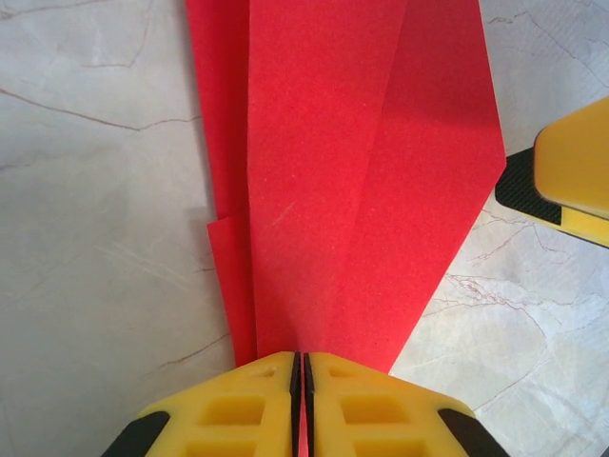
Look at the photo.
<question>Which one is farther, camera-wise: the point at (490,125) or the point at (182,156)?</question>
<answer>The point at (490,125)</answer>
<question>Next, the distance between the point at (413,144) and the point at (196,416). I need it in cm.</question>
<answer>8.7 cm</answer>
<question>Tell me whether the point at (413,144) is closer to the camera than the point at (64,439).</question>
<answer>No</answer>
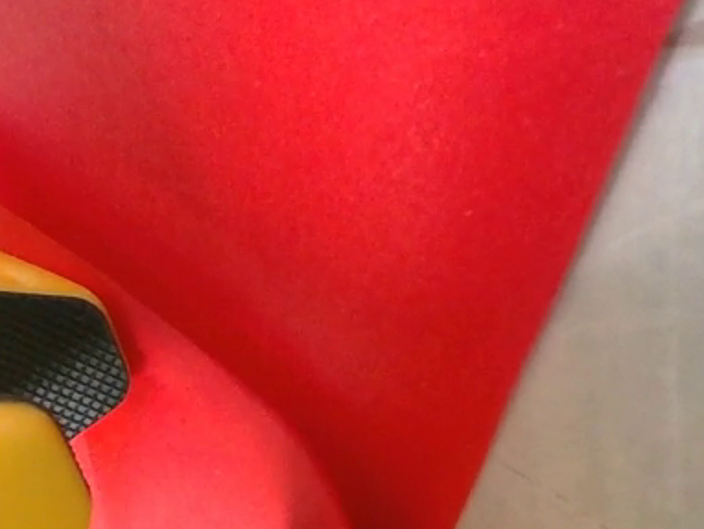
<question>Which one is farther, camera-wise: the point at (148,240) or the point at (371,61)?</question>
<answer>The point at (148,240)</answer>
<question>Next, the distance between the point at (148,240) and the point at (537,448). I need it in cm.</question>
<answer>5.4 cm</answer>
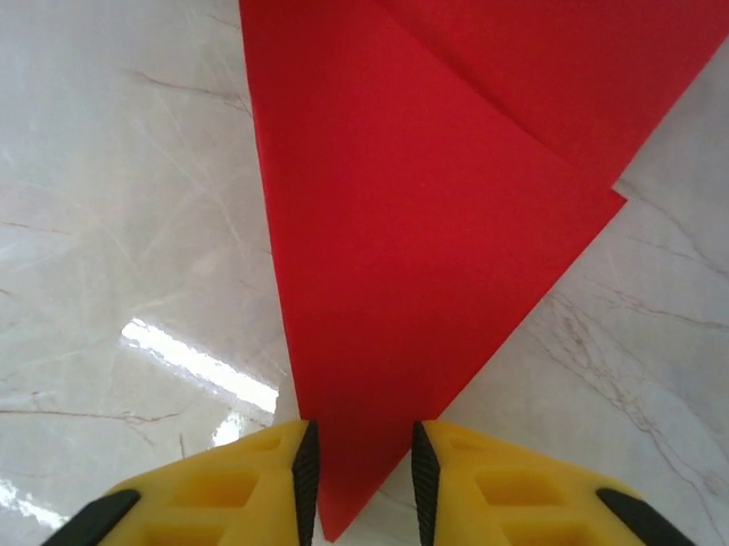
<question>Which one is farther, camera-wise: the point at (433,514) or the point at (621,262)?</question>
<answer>The point at (621,262)</answer>
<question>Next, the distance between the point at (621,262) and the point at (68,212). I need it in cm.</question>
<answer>12.7 cm</answer>
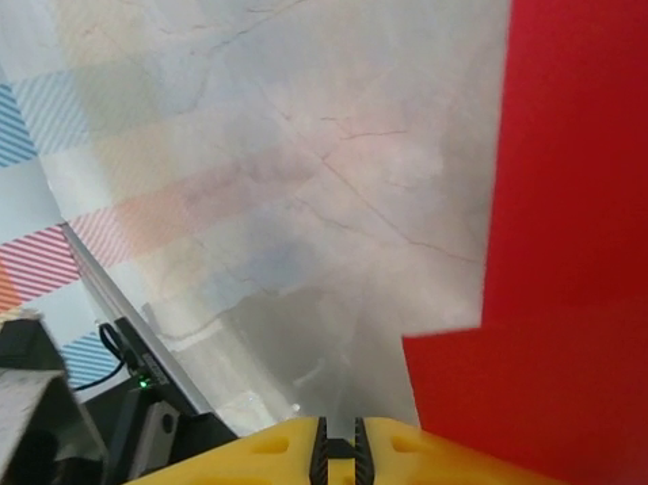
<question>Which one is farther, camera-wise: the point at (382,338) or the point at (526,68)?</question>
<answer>The point at (382,338)</answer>
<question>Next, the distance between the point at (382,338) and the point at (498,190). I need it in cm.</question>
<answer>6.4 cm</answer>
